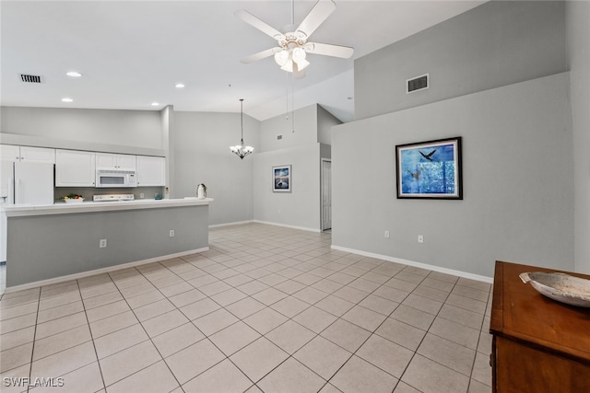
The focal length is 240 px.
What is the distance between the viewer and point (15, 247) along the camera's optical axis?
2.96 metres

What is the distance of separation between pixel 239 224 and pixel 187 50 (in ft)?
18.6

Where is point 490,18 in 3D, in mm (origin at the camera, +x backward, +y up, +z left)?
(-3240, 2439, -2685)

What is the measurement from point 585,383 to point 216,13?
4.19m

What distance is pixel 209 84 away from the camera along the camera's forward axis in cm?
517

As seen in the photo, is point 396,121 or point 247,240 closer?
point 396,121

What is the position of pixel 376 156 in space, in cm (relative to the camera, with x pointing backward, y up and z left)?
(-425, 71, -147)

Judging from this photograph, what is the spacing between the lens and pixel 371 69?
4.45 metres

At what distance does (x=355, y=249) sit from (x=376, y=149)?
1.94 meters

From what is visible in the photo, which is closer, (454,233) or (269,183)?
(454,233)

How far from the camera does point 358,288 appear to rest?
3.04m

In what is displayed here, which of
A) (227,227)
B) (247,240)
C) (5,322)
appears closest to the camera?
(5,322)

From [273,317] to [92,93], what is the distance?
556 cm

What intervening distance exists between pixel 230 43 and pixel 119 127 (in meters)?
4.29

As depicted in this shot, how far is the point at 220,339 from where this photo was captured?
6.69 ft

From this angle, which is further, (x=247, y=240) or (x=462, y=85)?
(x=247, y=240)

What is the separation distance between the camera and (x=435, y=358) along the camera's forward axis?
181 centimetres

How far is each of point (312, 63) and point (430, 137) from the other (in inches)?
106

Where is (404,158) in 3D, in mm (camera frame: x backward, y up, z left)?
(-3883, 621, -1794)

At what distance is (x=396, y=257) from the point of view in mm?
4035

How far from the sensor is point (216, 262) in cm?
413

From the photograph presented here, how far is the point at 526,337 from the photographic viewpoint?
85 cm

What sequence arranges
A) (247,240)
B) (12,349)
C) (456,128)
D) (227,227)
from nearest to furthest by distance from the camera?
(12,349), (456,128), (247,240), (227,227)
